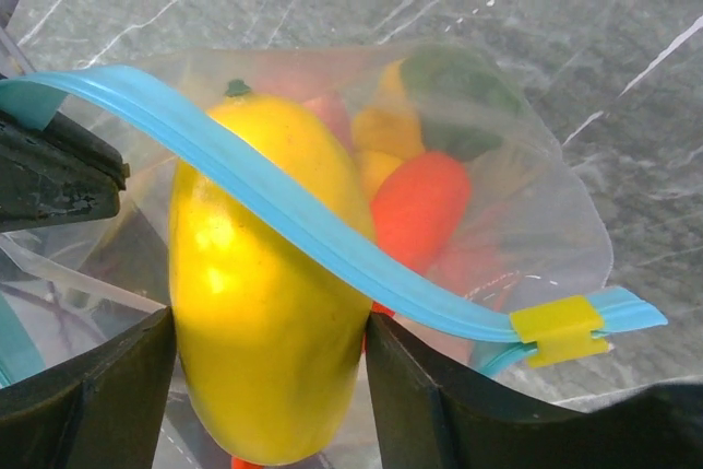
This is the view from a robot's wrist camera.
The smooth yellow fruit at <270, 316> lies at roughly 11.7 cm from the camera.
